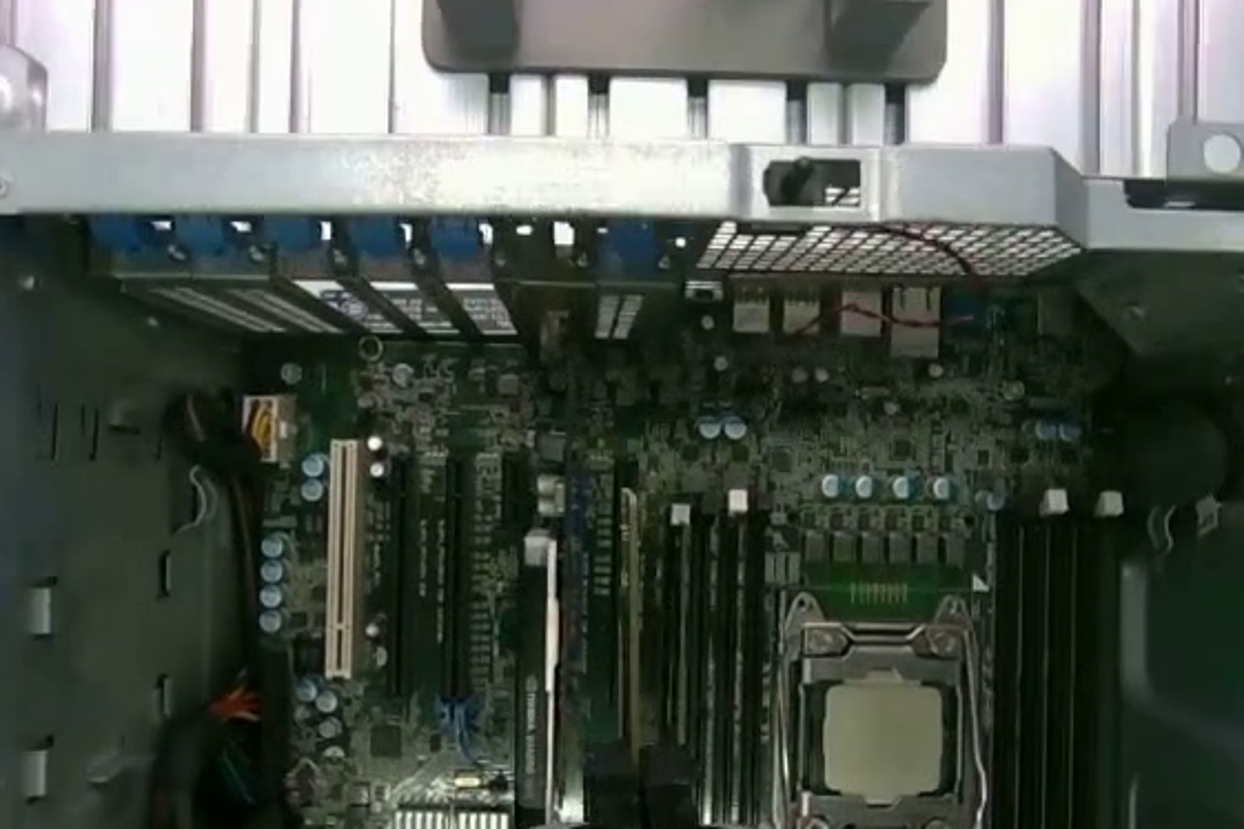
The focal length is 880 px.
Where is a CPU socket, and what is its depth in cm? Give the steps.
Location: (885, 737)
Opposite edges: (774, 725), (978, 719)
Size in the image = √((978 - 774)² + (725 - 719)²) = 204 px
Real size ≈ 7.6 cm
Distance from the camera = focal length × real size / size in the image = 880 × 7.6 / 204 = 32.8 cm
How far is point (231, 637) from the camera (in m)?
0.315
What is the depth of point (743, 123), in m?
0.350
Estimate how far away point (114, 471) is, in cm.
23.9
